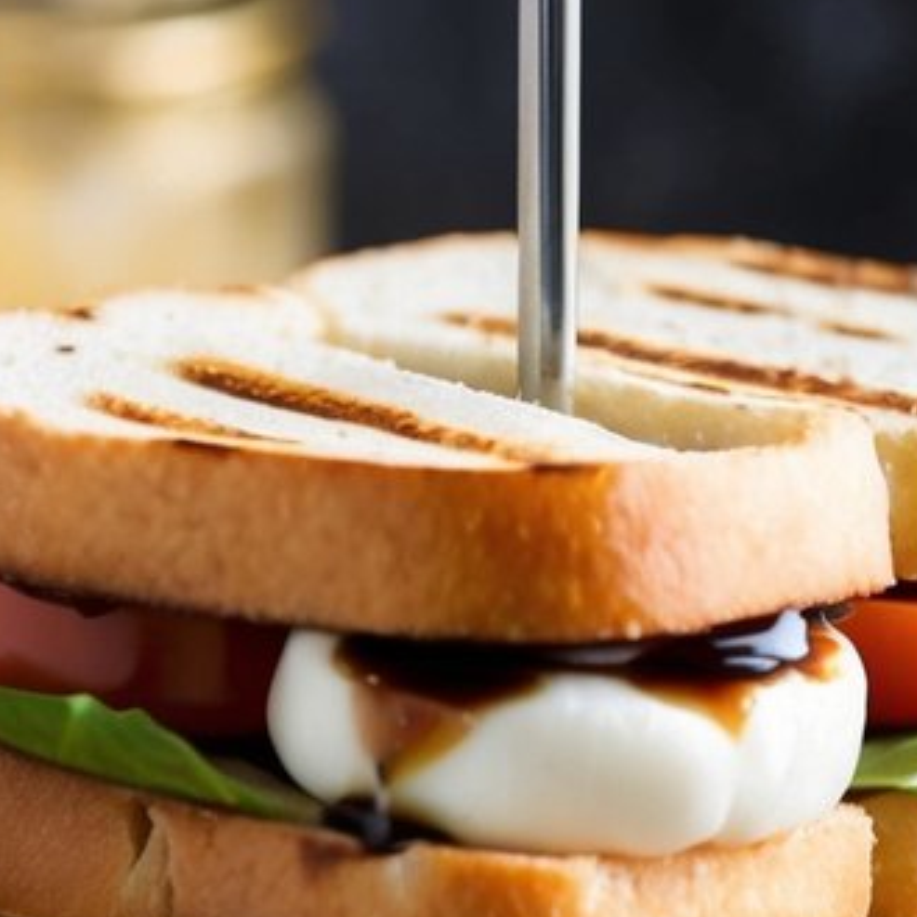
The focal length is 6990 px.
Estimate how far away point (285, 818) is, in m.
0.665
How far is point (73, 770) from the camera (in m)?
0.682
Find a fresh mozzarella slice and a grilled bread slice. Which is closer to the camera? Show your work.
Fresh mozzarella slice: pixel (581, 751), depth ≈ 65.3 cm
Grilled bread slice: pixel (843, 338), depth ≈ 74.9 cm
Comparison: 65.3 < 74.9
Closer: fresh mozzarella slice
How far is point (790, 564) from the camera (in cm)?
66.8
